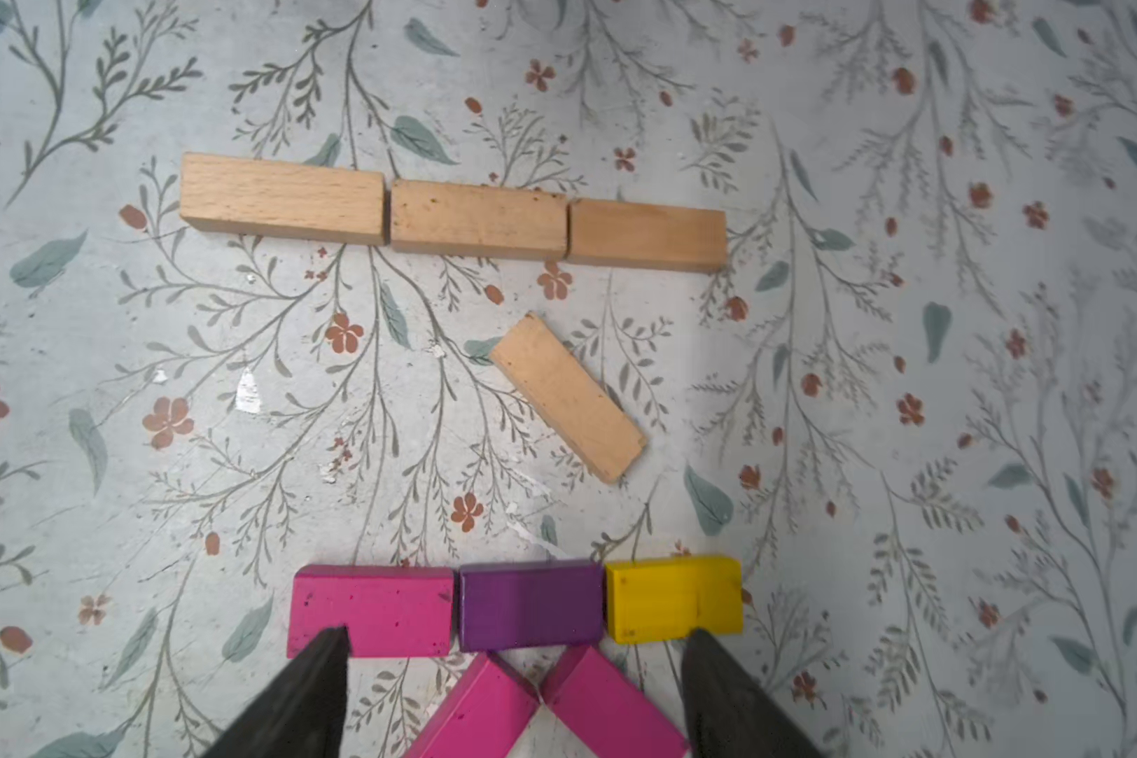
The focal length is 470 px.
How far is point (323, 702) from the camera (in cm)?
7.9
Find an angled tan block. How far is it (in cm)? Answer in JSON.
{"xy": [533, 356], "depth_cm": 20.2}
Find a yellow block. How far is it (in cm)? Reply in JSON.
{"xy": [673, 595], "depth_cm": 20.3}
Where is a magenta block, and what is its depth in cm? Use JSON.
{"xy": [393, 604], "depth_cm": 18.3}
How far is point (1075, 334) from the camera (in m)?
0.27
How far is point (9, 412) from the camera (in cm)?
17.8
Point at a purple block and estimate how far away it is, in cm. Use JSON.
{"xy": [528, 604], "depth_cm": 19.2}
